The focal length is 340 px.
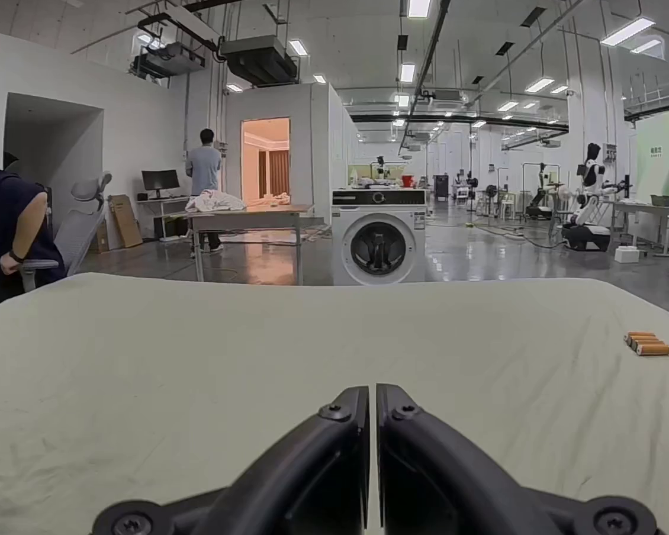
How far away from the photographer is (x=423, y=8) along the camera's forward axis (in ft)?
11.911

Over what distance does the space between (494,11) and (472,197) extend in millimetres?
4606

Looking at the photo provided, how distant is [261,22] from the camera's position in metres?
6.676

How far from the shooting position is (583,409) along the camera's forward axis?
1.170 feet

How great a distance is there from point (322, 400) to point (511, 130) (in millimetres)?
8362

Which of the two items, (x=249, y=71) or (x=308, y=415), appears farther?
(x=249, y=71)

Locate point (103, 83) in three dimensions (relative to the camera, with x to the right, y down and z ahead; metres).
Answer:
(-3.996, -2.933, 4.265)

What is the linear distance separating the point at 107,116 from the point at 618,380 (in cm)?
654.2

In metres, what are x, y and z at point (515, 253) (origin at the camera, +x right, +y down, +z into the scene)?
(2.413, -0.169, 4.063)

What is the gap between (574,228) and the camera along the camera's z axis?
3.806m

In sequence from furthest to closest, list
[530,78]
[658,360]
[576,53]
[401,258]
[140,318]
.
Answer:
[530,78] → [576,53] → [401,258] → [140,318] → [658,360]

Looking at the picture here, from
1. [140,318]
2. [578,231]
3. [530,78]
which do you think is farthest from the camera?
[530,78]

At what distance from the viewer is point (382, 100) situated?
7.761 meters

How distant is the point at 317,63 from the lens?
784.1 centimetres

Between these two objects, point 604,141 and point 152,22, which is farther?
point 604,141

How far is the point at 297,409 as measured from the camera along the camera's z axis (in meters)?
0.449

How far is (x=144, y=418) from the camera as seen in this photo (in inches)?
16.25

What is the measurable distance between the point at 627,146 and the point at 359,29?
6911mm

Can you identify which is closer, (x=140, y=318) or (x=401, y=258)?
(x=140, y=318)

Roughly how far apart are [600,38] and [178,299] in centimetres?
843.1

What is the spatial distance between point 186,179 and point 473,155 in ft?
21.315

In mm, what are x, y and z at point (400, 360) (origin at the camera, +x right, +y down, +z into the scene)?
(113, 165, 571)

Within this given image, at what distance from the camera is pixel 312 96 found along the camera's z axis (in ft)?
21.291
